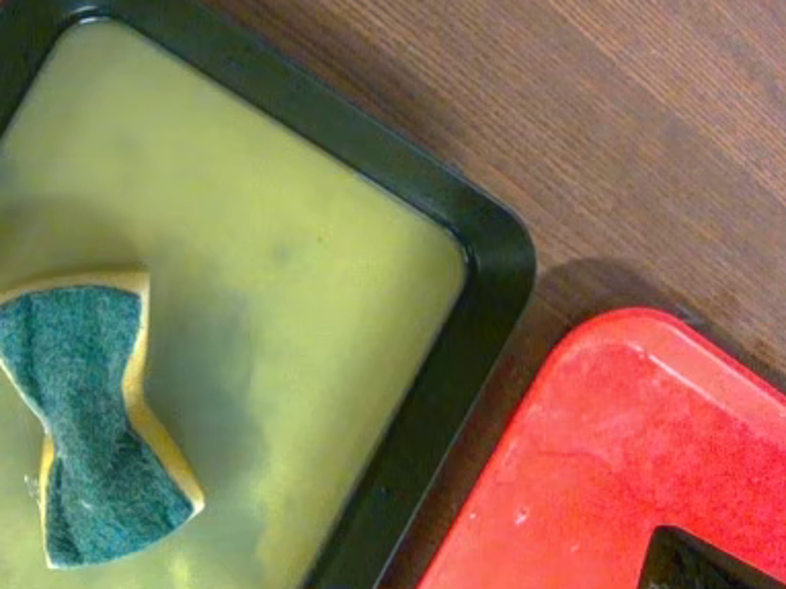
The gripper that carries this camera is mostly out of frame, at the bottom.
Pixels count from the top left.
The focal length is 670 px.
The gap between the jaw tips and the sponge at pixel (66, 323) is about 6 in.
